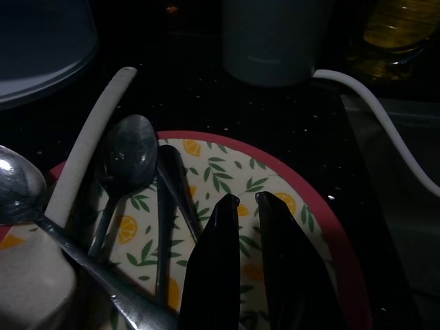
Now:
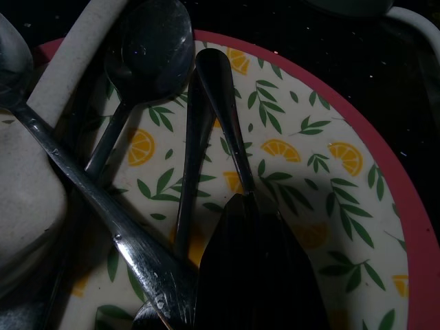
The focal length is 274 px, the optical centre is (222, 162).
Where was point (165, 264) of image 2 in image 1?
[148, 309]
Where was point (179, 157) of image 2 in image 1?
[155, 230]
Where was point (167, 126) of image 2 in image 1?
[145, 209]
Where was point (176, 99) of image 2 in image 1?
[149, 186]
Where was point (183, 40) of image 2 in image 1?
[149, 142]
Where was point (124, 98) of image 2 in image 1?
[111, 195]
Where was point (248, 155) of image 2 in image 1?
[207, 218]
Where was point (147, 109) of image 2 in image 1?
[129, 199]
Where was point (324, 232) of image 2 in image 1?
hidden
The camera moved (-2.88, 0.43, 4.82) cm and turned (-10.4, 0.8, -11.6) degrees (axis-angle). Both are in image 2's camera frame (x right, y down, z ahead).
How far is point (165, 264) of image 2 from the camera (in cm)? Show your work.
Same point in image 1: (148, 309)
Lens distortion: small
Without the rotation = (148, 309) rotated by (10.4, -0.8, 11.6) degrees = (128, 234)
Shift in x = 128 − 165 = -37 px
Pixels from centre = 128 − 222 = -94 px
Depth = (focal length × move right − pixels from centre × move ahead) / shift = (274 × (-2.88) − (-94) × 4.82) / (-37) = (-789.12 − (-453.08)) / (-37) = -336.04 / (-37) = 9.1 cm
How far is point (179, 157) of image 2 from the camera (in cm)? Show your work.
Same point in image 1: (155, 230)
Lens distortion: small
Without the rotation = (155, 230) rotated by (10.4, -0.8, 11.6) degrees = (145, 165)
Shift in x = 145 − 179 = -34 px
Pixels from centre = 145 − 222 = -77 px
Depth = (focal length × move right − pixels from centre × move ahead) / shift = (274 × (-2.88) − (-77) × 4.82) / (-34) = (-789.12 − (-371.14)) / (-34) = -417.98 / (-34) = 12.3 cm
